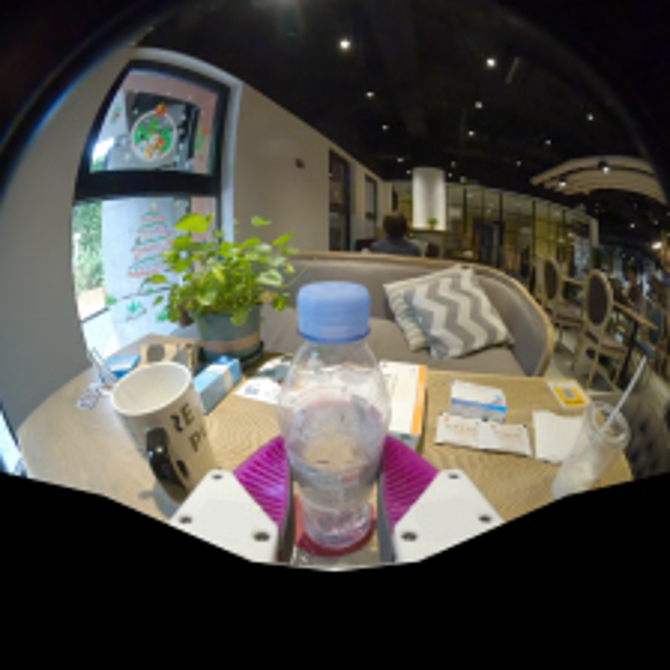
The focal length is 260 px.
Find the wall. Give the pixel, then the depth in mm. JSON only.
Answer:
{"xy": [267, 151], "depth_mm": 1807}

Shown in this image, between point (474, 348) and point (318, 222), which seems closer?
point (474, 348)

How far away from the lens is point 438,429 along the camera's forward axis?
12.59 inches

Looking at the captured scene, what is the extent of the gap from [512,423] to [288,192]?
261.3cm

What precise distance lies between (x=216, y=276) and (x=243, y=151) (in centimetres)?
180.8

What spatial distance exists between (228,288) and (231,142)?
1754 millimetres

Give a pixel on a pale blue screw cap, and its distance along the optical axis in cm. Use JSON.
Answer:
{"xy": [333, 312], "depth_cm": 8.7}

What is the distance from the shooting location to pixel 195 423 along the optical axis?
0.671 ft

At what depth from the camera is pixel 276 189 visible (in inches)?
82.26

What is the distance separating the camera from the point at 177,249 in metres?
0.40

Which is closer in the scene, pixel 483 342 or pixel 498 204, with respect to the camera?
pixel 483 342

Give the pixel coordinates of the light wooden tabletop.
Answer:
[76,444]

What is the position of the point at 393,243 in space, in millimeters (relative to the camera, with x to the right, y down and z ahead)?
(434, -688, 1893)

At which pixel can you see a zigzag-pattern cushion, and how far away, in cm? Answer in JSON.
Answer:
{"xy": [450, 306], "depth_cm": 104.8}

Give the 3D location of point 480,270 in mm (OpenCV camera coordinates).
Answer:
(763, -334, 1213)

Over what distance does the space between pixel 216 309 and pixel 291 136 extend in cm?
261.7

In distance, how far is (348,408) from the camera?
93mm

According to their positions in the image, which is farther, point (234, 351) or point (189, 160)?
point (189, 160)

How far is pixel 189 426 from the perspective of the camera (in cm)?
19.5

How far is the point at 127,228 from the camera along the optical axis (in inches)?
37.10

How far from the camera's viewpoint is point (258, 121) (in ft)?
5.12
